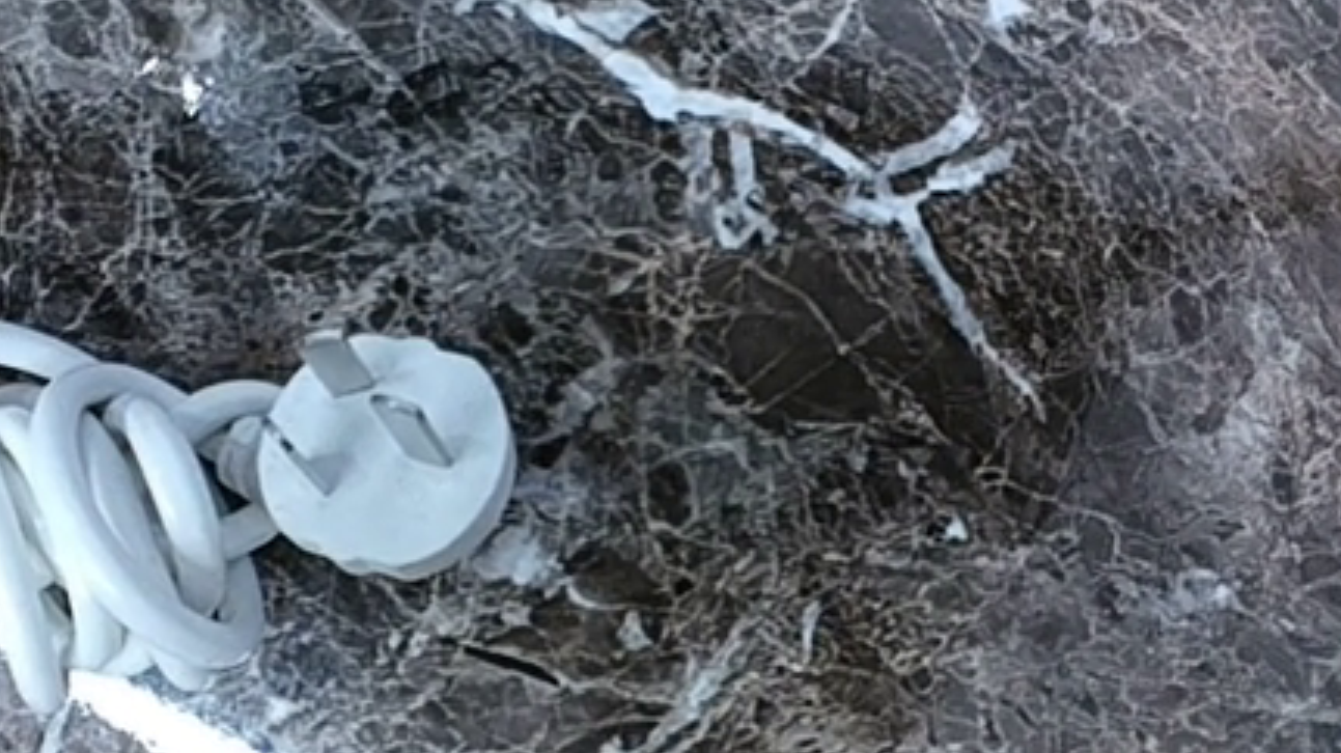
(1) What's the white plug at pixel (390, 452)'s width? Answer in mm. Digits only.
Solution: 33
